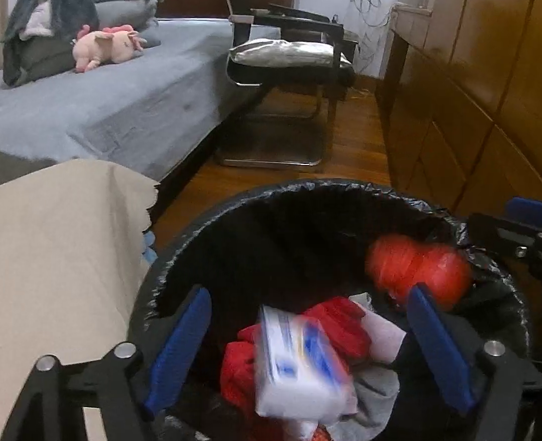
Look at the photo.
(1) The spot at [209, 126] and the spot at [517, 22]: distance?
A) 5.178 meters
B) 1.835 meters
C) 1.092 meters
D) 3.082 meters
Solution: C)
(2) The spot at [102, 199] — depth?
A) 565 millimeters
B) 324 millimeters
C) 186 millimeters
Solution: B)
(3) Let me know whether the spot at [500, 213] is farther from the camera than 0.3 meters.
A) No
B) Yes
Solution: B)
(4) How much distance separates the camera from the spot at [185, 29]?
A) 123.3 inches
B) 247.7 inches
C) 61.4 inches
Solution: C)
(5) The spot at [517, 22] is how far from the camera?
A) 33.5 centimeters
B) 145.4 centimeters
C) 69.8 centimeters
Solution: A)
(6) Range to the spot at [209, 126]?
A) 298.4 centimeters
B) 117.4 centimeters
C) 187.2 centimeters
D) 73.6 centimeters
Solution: B)
